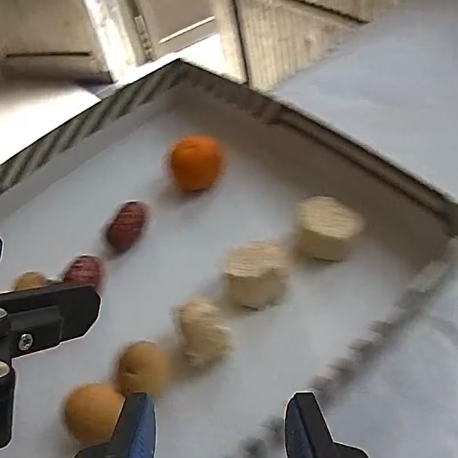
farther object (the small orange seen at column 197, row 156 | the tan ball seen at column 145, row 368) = the small orange
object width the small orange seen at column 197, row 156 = 3 centimetres
